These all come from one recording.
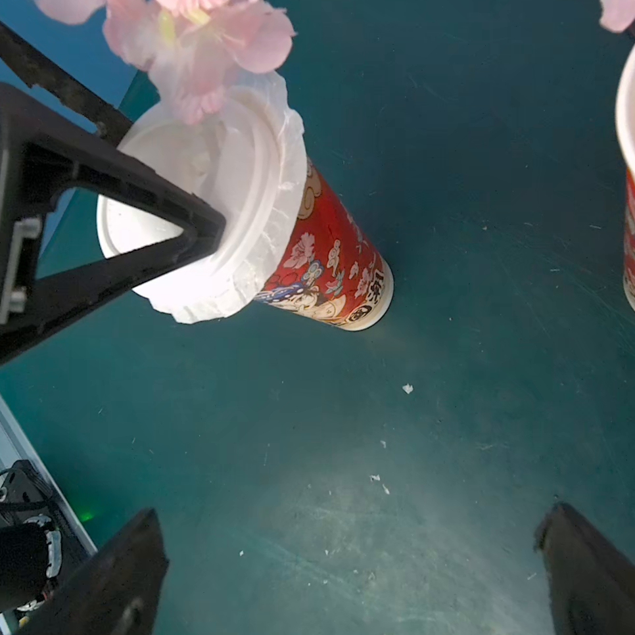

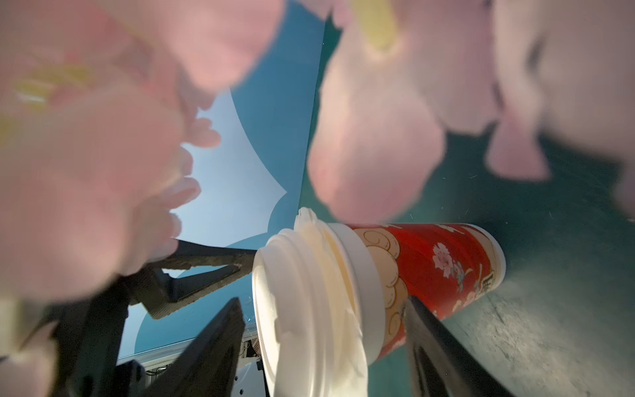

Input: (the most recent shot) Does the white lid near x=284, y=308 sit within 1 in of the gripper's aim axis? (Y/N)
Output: Y
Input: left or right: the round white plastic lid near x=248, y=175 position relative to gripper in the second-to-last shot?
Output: left
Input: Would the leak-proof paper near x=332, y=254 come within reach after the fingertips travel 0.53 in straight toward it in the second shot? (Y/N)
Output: N
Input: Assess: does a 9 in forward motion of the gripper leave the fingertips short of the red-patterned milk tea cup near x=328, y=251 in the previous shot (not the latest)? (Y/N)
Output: N
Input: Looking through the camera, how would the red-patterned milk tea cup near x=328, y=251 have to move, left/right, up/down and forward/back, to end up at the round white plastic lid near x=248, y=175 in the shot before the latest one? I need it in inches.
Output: 1.1 in left, 0.8 in up, 2.4 in back
